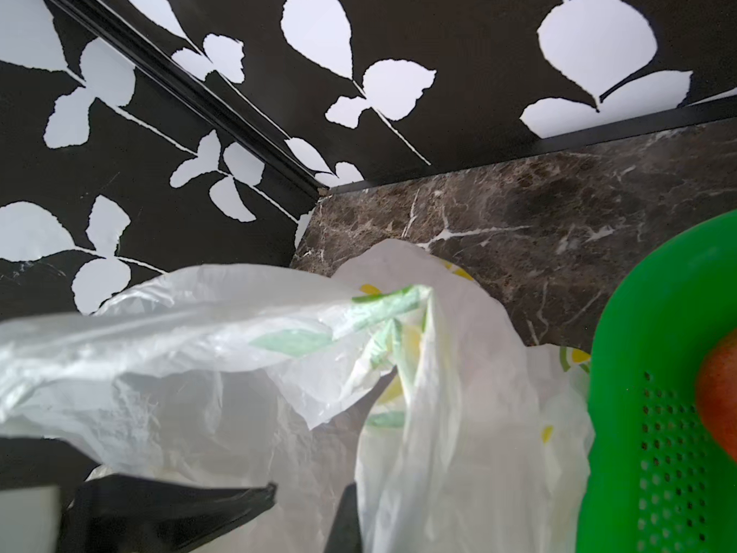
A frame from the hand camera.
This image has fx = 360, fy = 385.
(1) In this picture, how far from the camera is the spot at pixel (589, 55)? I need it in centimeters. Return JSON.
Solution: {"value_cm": 31.2}
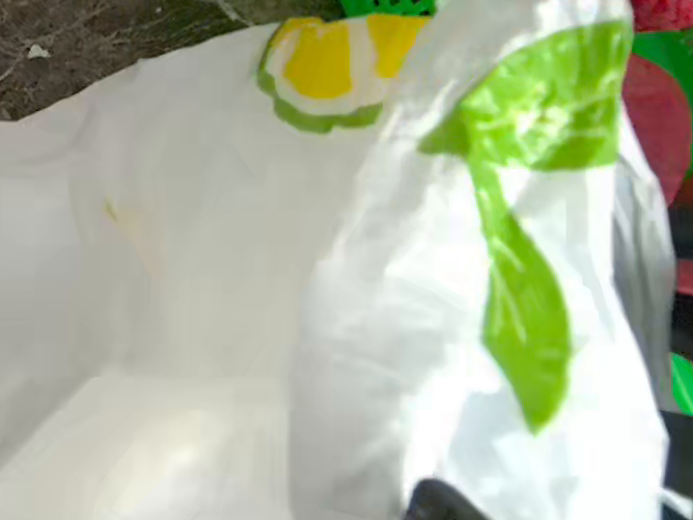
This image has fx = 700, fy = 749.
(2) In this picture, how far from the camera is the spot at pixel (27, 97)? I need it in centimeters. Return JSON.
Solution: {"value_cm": 24.5}
